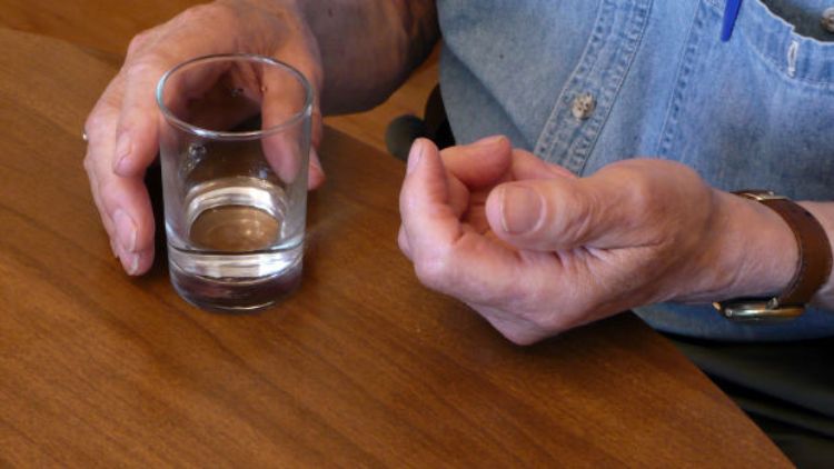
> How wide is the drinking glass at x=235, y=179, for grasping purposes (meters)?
0.060 meters
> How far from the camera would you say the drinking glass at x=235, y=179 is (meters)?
0.637 meters
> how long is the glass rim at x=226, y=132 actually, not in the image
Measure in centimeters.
6.2 centimeters
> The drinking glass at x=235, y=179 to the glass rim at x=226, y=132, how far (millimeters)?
21 millimeters
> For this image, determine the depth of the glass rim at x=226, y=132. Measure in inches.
24.7 inches
